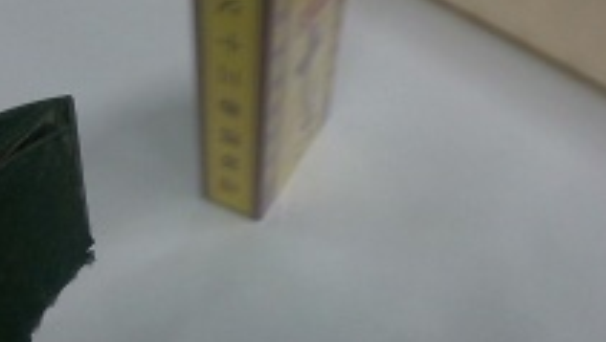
Give the 3D distance separating pixel 113,308 and pixel 429,41.
a: 323 mm
b: 181 mm
c: 574 mm
d: 102 mm
-> b: 181 mm
I want to know how far pixel 208,300 is from pixel 196,81.
a: 38 mm
b: 117 mm
c: 21 mm
d: 66 mm
-> d: 66 mm
Which of these is closer to the viewer: pixel 196,81 or pixel 435,67?
a: pixel 196,81
b: pixel 435,67
-> a: pixel 196,81
Quick check: how far is pixel 93,64 from pixel 429,329?
a: 338 mm
b: 170 mm
-> b: 170 mm
At what distance from the camera does pixel 208,300 appear?
a: 194 mm
b: 59 mm
c: 33 mm
d: 107 mm
-> a: 194 mm
Looking at this photo, what's the depth of pixel 429,41?
a: 287 mm
b: 177 mm
-> a: 287 mm
For pixel 429,329 and pixel 93,64, whose distance to the camera is larger?
a: pixel 429,329
b: pixel 93,64
-> b: pixel 93,64
